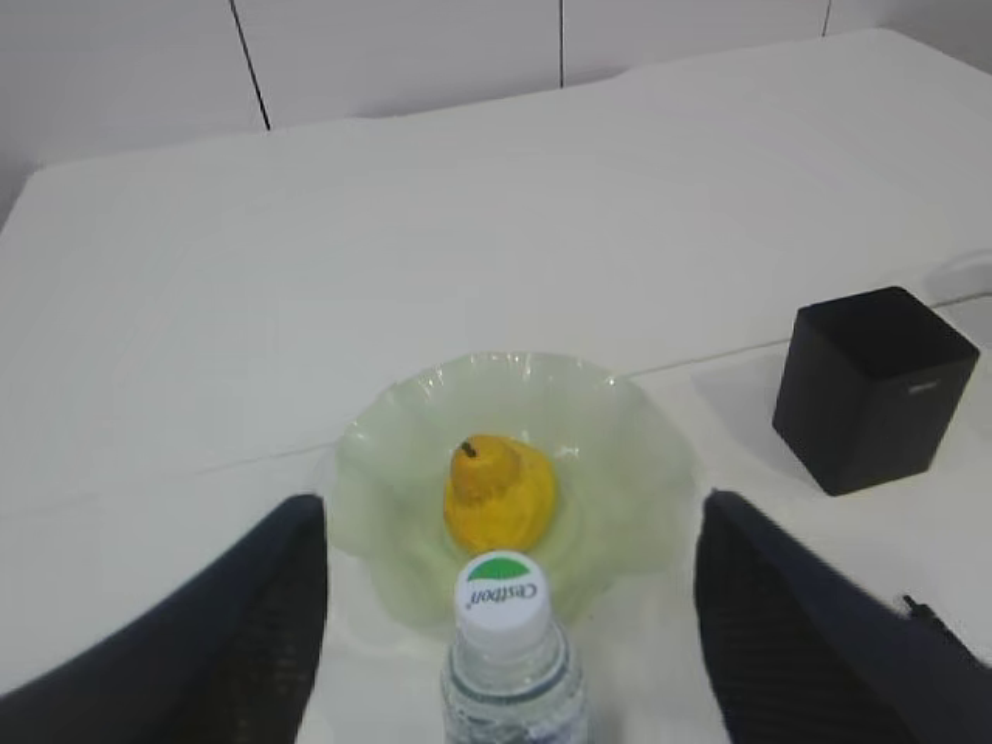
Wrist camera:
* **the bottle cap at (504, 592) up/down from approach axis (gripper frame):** 3.7 in down
